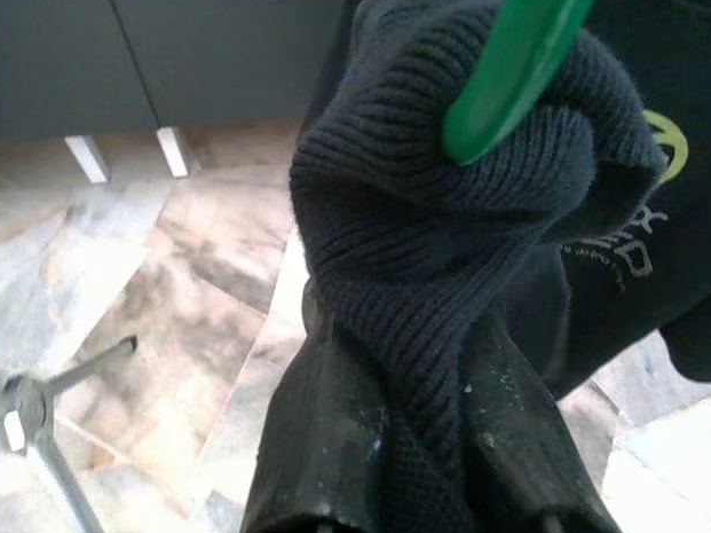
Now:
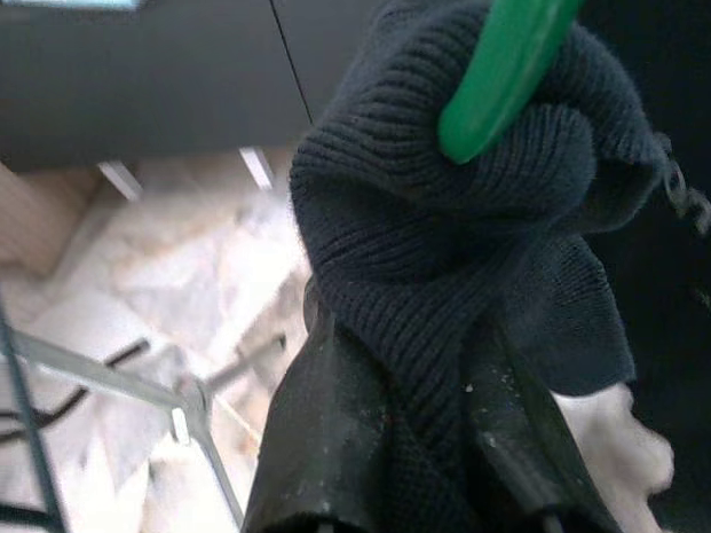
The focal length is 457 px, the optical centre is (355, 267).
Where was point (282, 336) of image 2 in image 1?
[132, 338]
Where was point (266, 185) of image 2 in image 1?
[100, 179]
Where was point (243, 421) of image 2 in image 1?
[89, 434]
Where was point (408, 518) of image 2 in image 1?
on the gripper
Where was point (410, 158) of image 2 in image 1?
on the gripper
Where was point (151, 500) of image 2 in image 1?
out of view
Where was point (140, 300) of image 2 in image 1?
out of view
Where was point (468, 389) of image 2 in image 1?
on the gripper
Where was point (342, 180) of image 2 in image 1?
on the gripper
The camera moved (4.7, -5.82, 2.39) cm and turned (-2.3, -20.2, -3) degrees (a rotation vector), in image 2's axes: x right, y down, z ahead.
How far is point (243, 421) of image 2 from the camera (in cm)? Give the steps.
Same point in image 1: (89, 434)
Lens distortion: small
Corrected for the turn = (89, 434) rotated by (2.3, 20.2, 3) degrees = (270, 386)
Disparity in y = 386 − 421 = -35 px
Pixels from centre = 386 − 267 = 119 px
Depth = (focal length × move down − pixels from centre × move ahead) ÷ disparity = (457 × (-5.82) − 119 × 2.39) ÷ (-35) = (-2659.74 − 284.41) ÷ (-35) = -2944.15 ÷ (-35) = 84.1 cm
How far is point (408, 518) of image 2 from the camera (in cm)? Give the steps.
Same point in image 1: it moves with the camera, so can't triangulate
Depth by eye ≈ 5.8 cm
